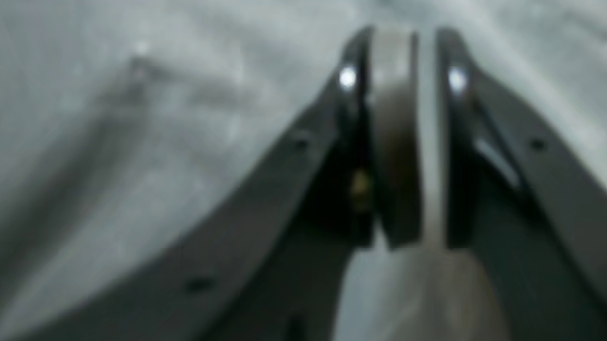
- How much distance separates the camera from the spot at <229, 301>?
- It's 6.0 centimetres away.
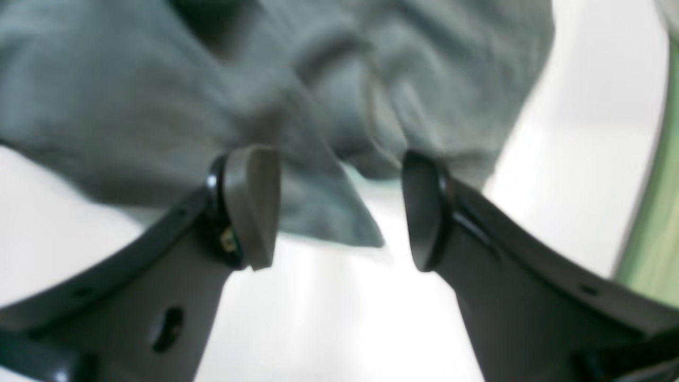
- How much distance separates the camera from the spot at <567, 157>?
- It's 21.6 centimetres away.
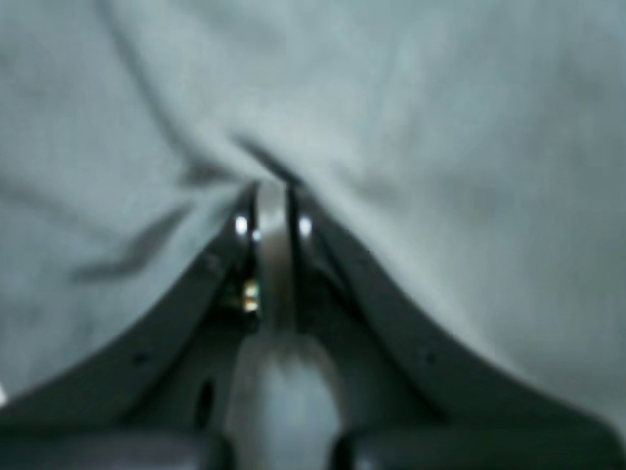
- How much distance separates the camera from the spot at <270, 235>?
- It's 9.6 centimetres away.
